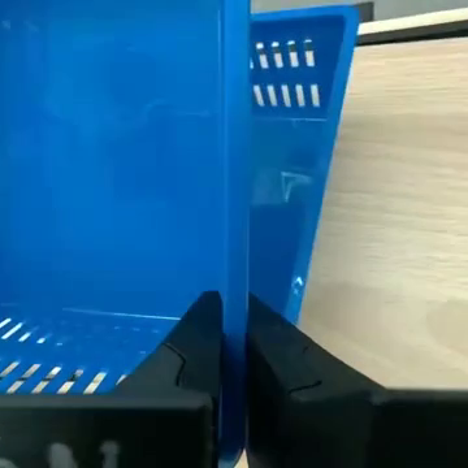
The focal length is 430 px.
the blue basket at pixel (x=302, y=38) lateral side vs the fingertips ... Right.
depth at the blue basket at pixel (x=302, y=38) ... 0.174 meters.
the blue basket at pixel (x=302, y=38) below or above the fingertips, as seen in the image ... Above.
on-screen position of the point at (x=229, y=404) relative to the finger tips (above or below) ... Below.
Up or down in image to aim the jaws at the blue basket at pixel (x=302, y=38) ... Up.
